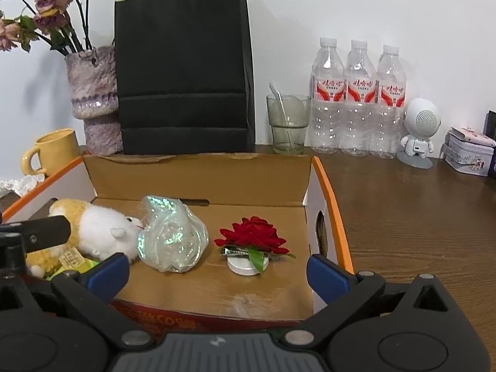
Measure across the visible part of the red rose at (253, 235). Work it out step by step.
Real span ≈ 2.9 cm
Opposite edges: (251, 248), (256, 216)
Span in pixels = √((256 - 251)² + (248 - 216)²) = 32 px
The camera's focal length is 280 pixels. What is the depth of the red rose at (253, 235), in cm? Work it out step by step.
Depth = focal length · real span / span in pixels = 280 · 2.9 / 32 = 25.4 cm
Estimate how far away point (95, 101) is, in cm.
51.8
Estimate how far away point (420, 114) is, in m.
0.408
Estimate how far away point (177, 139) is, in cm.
50.9
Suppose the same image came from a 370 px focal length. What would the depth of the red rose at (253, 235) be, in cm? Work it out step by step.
Depth = focal length · real span / span in pixels = 370 · 2.9 / 32 = 33.5 cm
